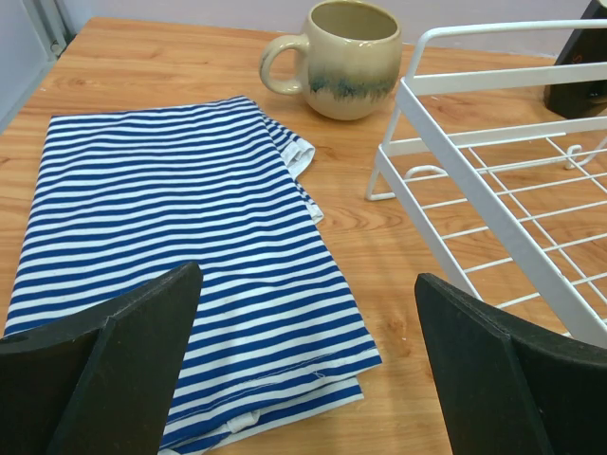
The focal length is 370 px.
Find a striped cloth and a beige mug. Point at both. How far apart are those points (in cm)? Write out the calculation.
Striped cloth: at (146, 191), depth ~ 28.0 cm
Beige mug: at (348, 46), depth ~ 30.6 cm
Offset in the image plane ~ 19.9 cm
Depth offset = 30.6 - 28.0 = 2.6 cm
Straight-line distance = sqrt(offset in the image plane**2 + depth offset**2) = sqrt(19.9**2 + 2.6**2) = 20.1 cm
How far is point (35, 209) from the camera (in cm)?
26.0
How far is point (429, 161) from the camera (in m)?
0.36
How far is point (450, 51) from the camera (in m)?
0.51
